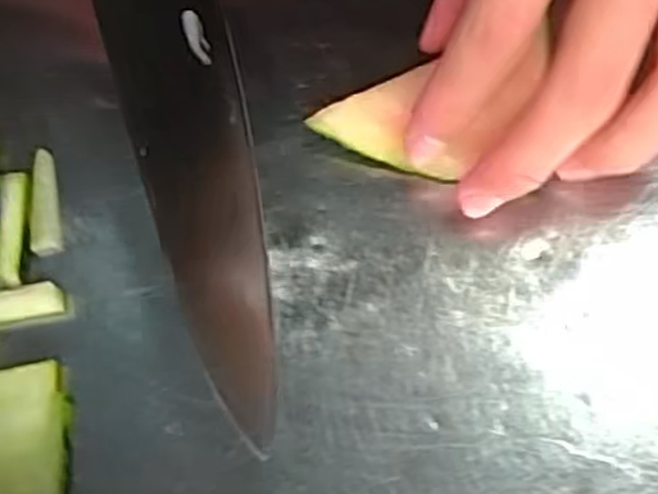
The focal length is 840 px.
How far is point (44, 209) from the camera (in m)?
0.264
